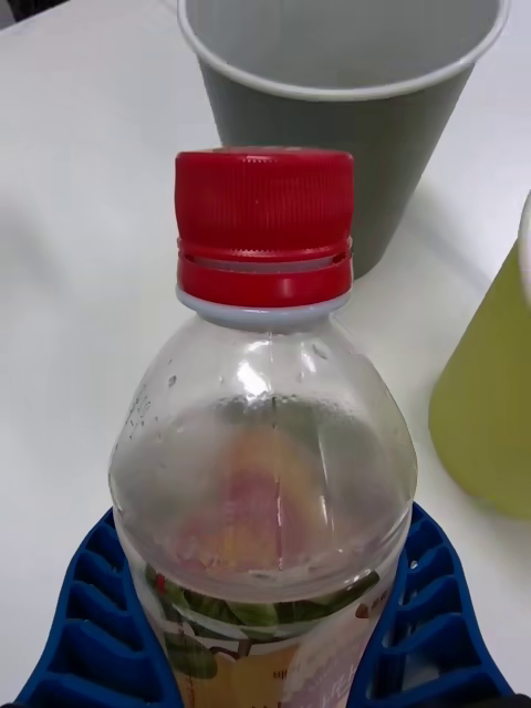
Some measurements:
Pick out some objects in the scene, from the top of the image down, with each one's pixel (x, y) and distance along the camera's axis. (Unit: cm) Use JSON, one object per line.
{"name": "gray paper cup", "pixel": [379, 82], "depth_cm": 39.5}
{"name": "yellow-green paper cup", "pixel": [480, 409], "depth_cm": 27.5}

